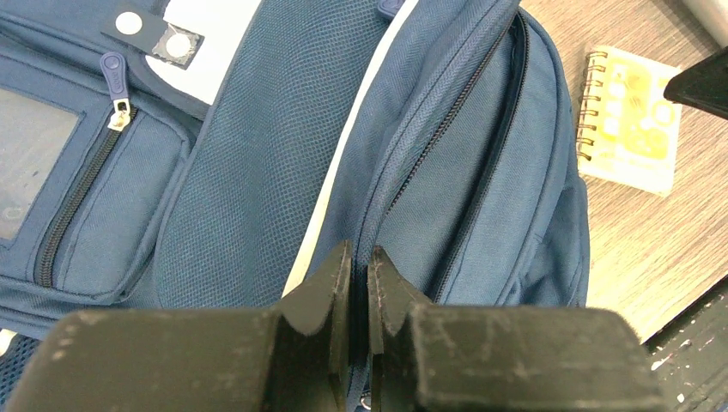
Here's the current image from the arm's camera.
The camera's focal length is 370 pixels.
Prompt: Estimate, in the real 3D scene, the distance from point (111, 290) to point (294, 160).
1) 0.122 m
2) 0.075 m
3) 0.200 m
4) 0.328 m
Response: 1

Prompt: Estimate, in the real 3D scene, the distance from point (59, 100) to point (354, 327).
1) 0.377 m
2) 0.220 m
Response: 2

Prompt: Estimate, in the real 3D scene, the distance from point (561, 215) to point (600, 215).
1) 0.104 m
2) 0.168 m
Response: 1

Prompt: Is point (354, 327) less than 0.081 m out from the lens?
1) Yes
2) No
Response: 2

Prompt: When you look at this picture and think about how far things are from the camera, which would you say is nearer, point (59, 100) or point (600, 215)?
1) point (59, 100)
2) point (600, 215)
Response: 1

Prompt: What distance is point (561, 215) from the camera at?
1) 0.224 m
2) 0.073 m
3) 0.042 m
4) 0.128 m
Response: 1

